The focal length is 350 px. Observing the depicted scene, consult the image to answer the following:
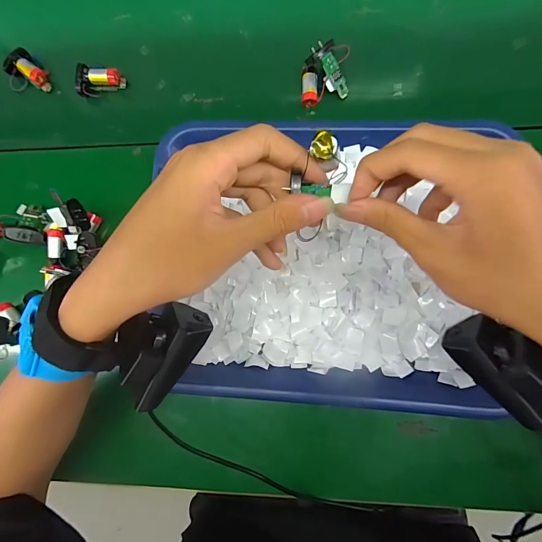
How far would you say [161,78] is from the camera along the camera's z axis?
1.295 feet

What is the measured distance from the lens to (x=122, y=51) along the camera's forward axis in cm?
40.3

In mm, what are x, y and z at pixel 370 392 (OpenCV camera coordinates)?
(88, 108, 311)

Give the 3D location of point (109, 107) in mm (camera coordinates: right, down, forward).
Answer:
(-181, -183, 402)

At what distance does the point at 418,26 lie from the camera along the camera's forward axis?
370 mm

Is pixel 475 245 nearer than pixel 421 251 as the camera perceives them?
Yes

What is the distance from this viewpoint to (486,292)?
0.176m

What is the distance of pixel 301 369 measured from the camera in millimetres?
320

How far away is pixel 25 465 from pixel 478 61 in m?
0.544

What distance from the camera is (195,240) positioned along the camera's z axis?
181 mm

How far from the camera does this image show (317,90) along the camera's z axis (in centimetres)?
36.0

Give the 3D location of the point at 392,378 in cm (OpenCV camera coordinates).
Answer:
(10.7, 9.5, 30.9)

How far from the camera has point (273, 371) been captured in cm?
32.2

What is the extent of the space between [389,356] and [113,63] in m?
0.430

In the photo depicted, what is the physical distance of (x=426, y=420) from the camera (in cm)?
30.5

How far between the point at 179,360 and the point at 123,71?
0.349m

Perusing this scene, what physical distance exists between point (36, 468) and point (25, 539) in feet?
0.186

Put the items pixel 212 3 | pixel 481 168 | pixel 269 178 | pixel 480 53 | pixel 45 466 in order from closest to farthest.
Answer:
pixel 481 168 < pixel 269 178 < pixel 45 466 < pixel 480 53 < pixel 212 3

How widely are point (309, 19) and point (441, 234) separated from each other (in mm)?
326

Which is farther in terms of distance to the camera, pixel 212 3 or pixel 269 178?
pixel 212 3

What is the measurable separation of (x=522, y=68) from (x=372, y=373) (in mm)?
340

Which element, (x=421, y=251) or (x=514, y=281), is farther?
(x=421, y=251)

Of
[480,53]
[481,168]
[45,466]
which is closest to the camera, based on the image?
[481,168]
